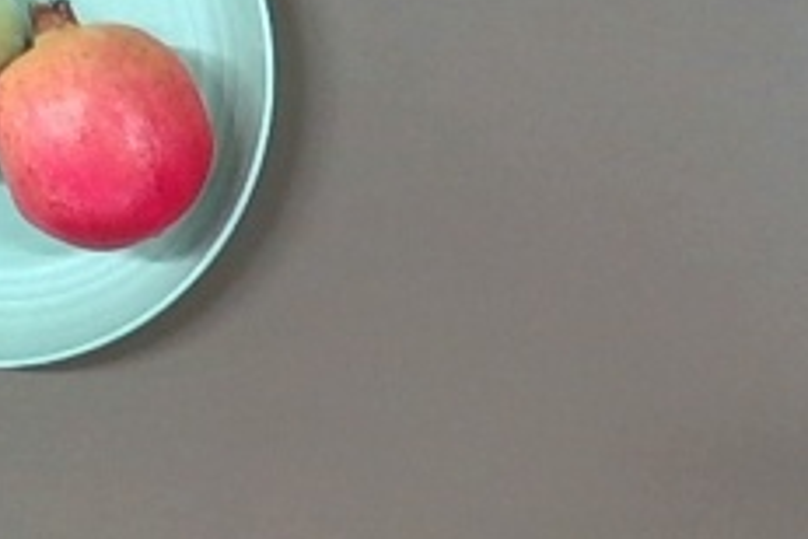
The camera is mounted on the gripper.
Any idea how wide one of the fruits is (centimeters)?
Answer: It's about 7 cm across.
